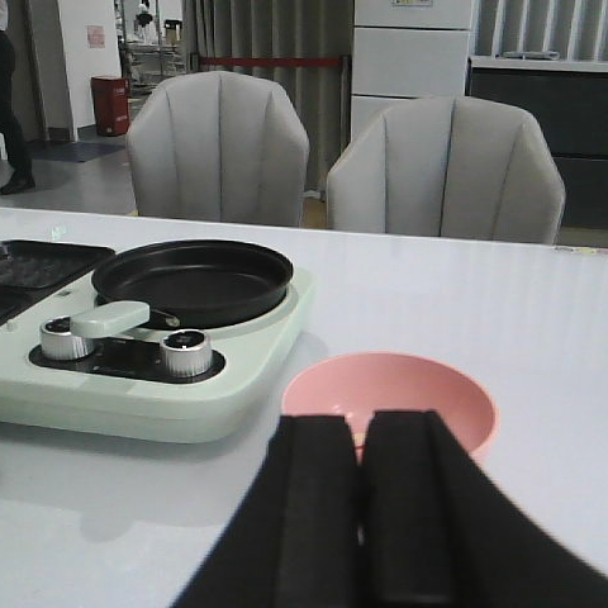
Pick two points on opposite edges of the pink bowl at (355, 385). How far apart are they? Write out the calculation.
True span: about 13.1 cm
Opposite edges: (284, 395), (495, 408)
Span in pixels = sqrt((495 - 284)^2 + (408 - 395)^2) = 211 px
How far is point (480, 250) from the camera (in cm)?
86.8
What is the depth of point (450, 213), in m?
1.343
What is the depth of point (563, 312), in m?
0.677
